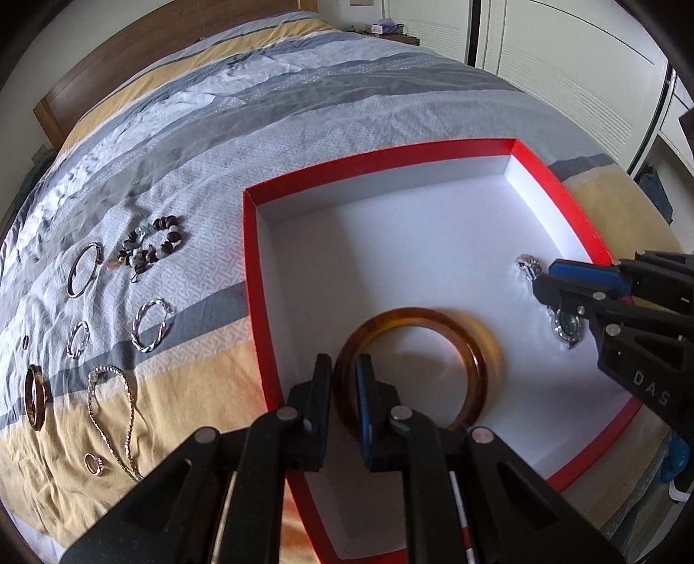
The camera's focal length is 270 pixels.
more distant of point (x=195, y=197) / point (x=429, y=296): point (x=195, y=197)
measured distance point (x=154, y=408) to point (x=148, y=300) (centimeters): 8
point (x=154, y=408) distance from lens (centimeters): 12
